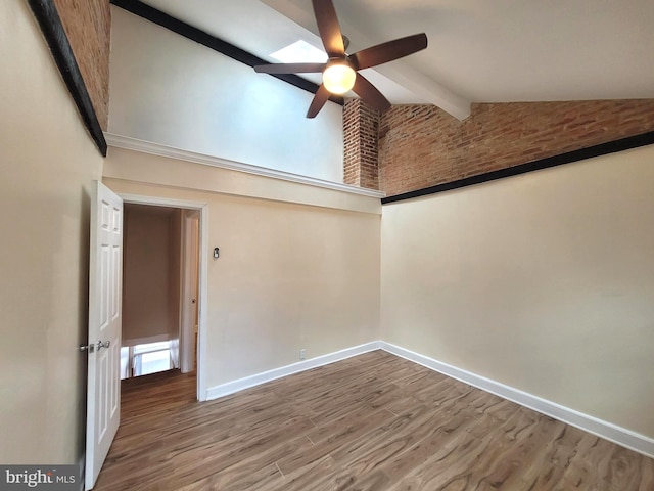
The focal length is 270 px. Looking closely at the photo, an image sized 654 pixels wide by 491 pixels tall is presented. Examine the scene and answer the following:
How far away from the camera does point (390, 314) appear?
14.7 feet

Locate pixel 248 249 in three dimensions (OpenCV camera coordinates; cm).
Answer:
(-96, 4, 332)

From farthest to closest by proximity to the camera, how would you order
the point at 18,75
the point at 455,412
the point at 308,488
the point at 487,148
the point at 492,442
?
the point at 487,148
the point at 455,412
the point at 492,442
the point at 308,488
the point at 18,75

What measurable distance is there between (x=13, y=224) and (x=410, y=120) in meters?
4.61

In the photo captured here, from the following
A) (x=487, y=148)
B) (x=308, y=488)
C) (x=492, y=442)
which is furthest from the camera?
(x=487, y=148)

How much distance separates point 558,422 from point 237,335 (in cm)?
347

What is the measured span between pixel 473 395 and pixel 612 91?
129 inches

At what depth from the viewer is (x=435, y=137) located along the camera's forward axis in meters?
3.99

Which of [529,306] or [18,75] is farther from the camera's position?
[529,306]

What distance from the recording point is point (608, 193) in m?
2.45

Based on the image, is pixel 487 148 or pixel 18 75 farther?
pixel 487 148

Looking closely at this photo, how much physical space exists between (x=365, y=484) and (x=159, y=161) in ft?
11.0

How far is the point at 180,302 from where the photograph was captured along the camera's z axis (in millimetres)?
4020

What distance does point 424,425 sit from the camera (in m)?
2.61

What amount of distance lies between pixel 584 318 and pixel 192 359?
4.68 m

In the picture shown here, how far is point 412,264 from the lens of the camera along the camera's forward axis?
4172 millimetres

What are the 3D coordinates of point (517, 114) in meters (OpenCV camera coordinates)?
(2.20, -1.51, 3.11)

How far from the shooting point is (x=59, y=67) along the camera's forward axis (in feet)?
4.58

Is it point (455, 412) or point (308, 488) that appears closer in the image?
point (308, 488)

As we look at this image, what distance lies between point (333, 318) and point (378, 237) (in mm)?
1576

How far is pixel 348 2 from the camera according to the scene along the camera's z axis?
2084mm

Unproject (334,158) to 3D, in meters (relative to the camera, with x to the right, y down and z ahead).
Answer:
(0.14, -1.54, 4.76)

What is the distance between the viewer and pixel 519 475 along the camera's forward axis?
2.04m
